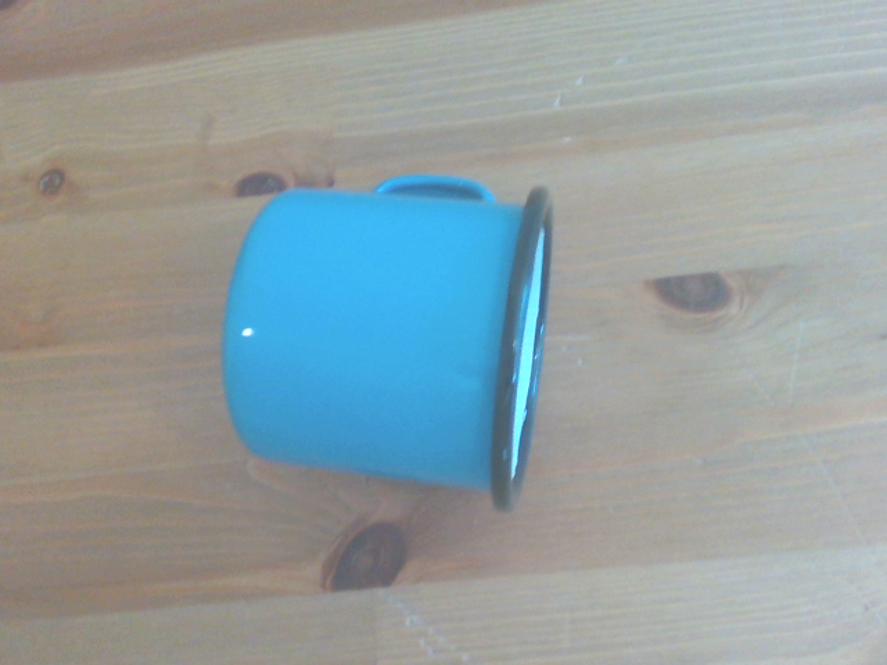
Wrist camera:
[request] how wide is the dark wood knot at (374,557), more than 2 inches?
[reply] no
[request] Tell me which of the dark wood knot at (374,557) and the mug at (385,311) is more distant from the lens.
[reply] the dark wood knot
